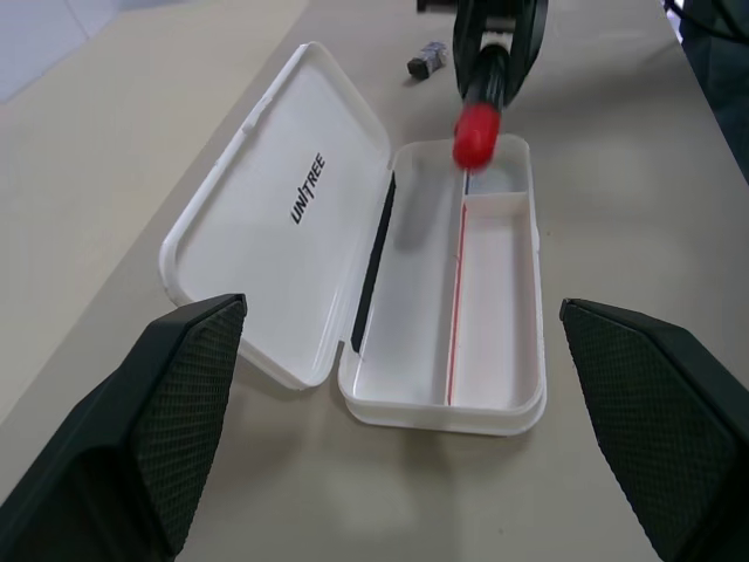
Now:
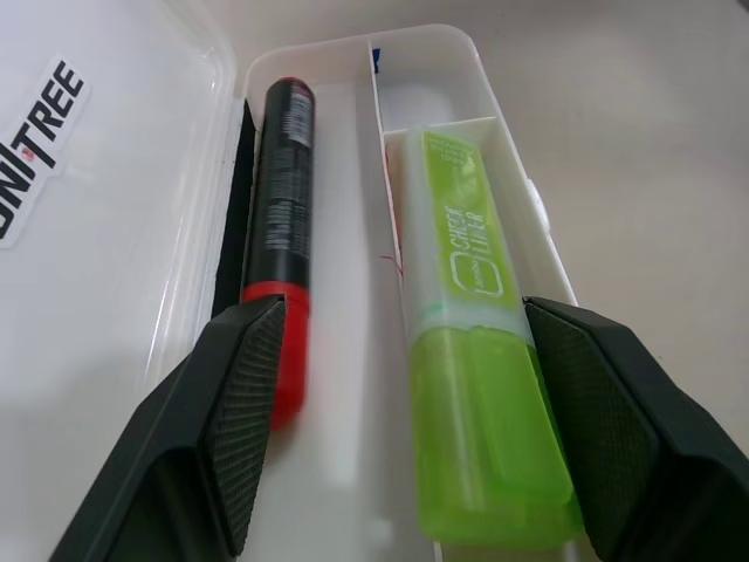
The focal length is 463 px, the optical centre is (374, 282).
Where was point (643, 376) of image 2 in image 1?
on the gripper
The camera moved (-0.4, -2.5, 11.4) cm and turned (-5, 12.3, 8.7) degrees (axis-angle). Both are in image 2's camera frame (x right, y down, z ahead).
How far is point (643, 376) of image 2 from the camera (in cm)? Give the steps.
Match in image 1: it moves with the camera, so can't triangulate
Estimated depth ≈ 6.6 cm
